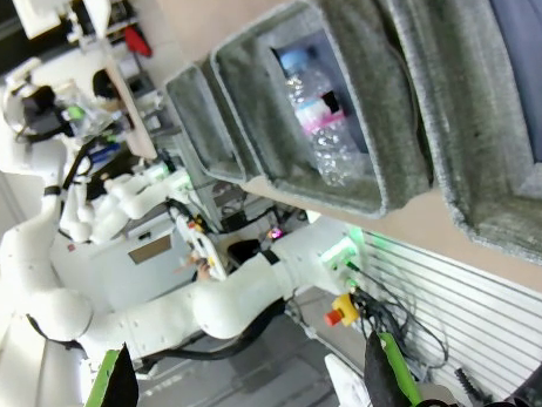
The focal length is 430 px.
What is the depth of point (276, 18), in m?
0.41
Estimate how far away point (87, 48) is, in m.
5.13
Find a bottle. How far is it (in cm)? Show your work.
Position in the image: (338, 157)
Opposite edges: (291, 50), (349, 184)
Apparent size = sqrt((349 - 291)^2 + (184 - 50)^2) = 146 px
True size ≈ 17.6 cm
Distance = focal length * true size / apparent size = 430 * 17.6 / 146 = 51.8 cm
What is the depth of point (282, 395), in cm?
396.0
